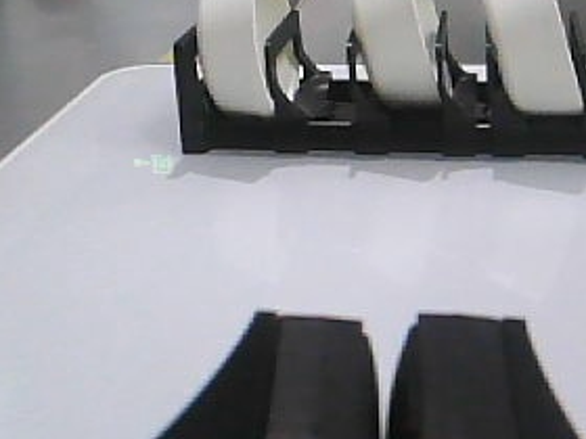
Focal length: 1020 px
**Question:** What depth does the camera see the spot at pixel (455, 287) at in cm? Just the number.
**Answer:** 53.7

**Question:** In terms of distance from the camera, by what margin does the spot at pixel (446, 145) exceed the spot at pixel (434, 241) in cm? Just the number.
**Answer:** 11.0

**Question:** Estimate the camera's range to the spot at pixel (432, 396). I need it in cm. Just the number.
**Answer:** 9.8

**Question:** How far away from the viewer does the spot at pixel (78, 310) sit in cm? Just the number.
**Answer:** 54.0

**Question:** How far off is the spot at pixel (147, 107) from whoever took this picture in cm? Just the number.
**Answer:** 83.4

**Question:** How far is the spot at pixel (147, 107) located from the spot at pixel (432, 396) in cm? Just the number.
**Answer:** 75.5

